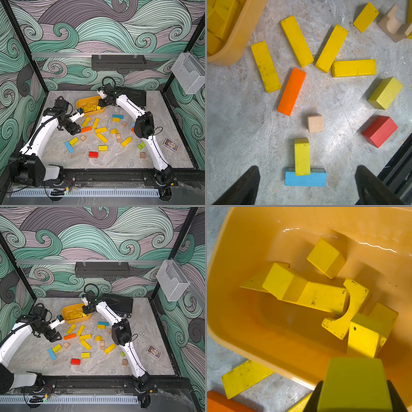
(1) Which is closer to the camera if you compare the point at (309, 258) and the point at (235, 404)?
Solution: the point at (309, 258)
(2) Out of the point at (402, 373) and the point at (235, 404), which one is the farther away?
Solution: the point at (235, 404)
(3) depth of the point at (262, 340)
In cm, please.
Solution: about 20.1 centimeters
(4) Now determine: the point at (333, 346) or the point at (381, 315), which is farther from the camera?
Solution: the point at (333, 346)
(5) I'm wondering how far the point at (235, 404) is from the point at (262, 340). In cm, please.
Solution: about 10.6 centimeters
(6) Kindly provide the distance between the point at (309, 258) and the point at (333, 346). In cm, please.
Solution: about 10.0 centimeters
